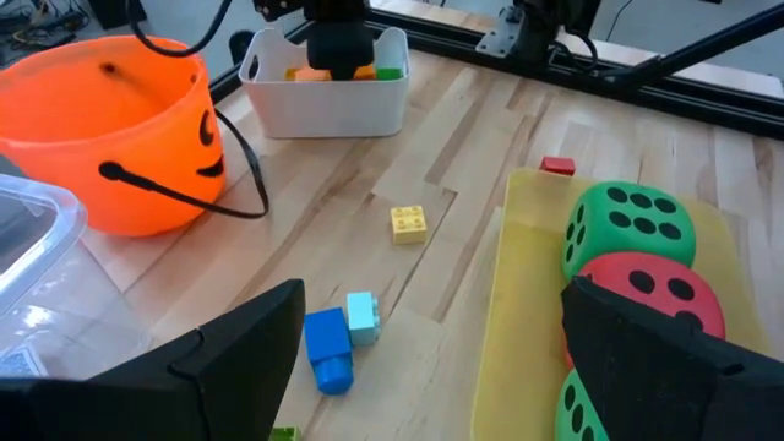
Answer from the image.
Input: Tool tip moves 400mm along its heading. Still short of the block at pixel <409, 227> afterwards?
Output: No
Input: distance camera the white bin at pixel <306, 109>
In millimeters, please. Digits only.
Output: 466
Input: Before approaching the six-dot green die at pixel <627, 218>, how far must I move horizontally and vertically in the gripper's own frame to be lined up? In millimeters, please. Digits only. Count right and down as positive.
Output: [174, 47]
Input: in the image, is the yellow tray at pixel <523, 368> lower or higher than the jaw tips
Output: Lower
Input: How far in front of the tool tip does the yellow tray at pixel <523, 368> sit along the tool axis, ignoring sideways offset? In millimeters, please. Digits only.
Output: 162
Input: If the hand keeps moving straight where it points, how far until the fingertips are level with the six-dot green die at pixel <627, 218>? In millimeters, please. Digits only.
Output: 200
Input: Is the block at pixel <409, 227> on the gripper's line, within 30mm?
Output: No
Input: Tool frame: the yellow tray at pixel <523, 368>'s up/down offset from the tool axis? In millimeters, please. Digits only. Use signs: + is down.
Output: 161
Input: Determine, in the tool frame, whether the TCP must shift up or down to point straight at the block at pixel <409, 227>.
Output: down
